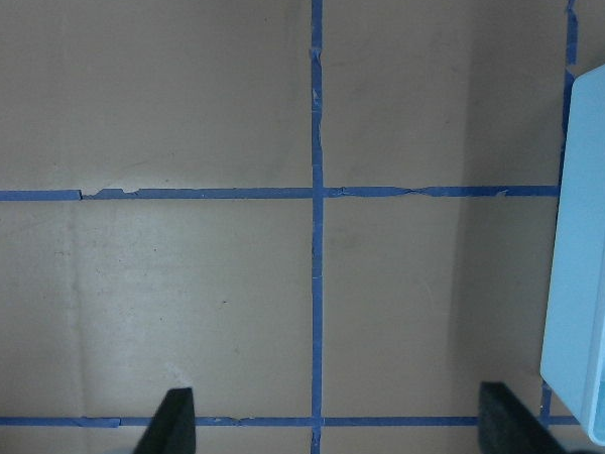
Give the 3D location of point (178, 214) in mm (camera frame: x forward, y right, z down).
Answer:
(457, -120, -12)

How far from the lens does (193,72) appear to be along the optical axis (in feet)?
1.432

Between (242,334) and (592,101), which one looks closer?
(592,101)

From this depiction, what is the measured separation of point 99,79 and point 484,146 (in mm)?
368

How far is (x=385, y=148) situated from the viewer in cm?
44.6

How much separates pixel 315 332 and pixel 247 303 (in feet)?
0.244

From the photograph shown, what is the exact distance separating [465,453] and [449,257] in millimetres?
211

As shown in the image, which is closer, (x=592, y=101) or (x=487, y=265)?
(x=592, y=101)

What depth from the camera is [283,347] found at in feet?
1.562

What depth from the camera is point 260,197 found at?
0.454m

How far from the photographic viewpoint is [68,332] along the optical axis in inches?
18.70

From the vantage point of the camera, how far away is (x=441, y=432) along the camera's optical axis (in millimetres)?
489

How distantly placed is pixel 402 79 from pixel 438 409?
0.332m

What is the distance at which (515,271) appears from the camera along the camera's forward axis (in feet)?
1.520

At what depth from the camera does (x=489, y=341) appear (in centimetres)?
47.4

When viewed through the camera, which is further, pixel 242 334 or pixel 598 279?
pixel 242 334

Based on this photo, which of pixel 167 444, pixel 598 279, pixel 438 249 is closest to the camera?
pixel 167 444

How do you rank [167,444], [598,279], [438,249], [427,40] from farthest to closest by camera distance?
1. [438,249]
2. [427,40]
3. [598,279]
4. [167,444]

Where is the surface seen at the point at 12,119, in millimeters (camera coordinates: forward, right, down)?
(444, -277, -103)

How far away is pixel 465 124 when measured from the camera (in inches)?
17.43

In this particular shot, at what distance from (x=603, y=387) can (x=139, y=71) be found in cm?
54.7

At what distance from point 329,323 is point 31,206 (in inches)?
12.39

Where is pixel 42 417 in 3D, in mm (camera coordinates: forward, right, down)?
(489, -273, 200)
